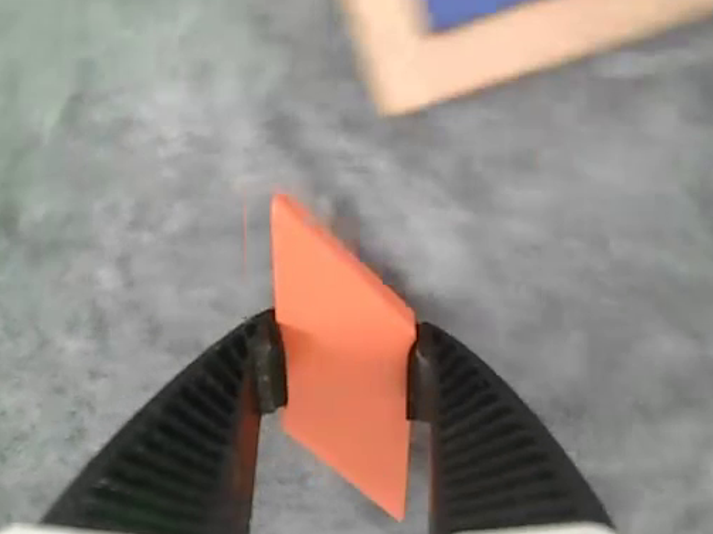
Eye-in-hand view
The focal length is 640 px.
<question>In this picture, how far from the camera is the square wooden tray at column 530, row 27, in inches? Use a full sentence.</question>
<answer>Relative to the camera, the square wooden tray at column 530, row 27 sits at a depth of 3.8in.</answer>
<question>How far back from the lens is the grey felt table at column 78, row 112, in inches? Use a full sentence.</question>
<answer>Seen from the camera, the grey felt table at column 78, row 112 lies at a depth of 4.3in.</answer>
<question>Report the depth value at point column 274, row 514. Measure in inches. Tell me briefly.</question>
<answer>The camera depth at point column 274, row 514 is 6.0in.</answer>
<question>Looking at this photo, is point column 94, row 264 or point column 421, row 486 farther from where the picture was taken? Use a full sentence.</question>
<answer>Between point column 94, row 264 and point column 421, row 486, the object deeper in the scene is point column 421, row 486.</answer>
